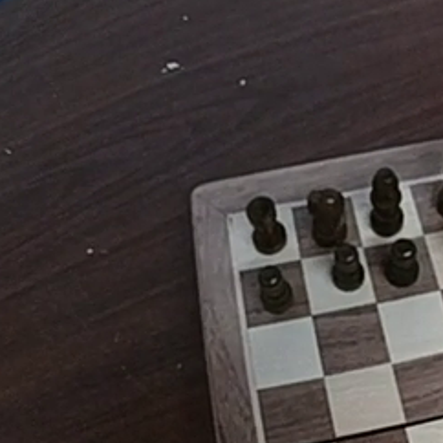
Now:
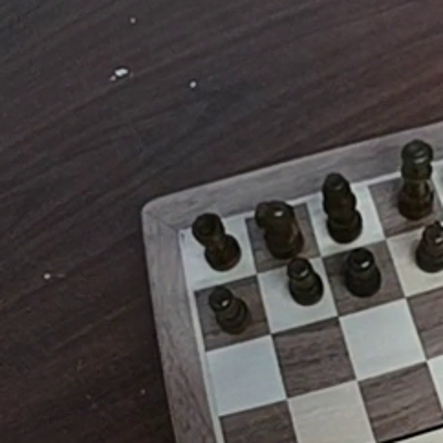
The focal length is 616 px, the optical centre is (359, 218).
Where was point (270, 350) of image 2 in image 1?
[310, 330]
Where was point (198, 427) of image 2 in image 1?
[236, 398]
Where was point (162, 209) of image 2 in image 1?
[212, 193]
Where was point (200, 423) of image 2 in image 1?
[238, 395]
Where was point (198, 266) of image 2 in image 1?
[245, 248]
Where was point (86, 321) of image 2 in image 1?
[127, 295]
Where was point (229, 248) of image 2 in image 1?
[277, 232]
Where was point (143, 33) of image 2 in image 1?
[196, 31]
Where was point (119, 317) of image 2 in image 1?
[160, 294]
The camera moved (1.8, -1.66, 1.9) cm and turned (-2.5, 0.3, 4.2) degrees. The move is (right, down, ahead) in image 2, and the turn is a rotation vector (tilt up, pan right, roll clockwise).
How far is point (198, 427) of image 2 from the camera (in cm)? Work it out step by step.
Same point in image 1: (236, 398)
Lens distortion: too large to triangulate
Estimated depth ≈ 24.8 cm
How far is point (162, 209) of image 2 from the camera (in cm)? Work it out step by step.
Same point in image 1: (212, 193)
Lens distortion: too large to triangulate
Estimated depth ≈ 29.8 cm
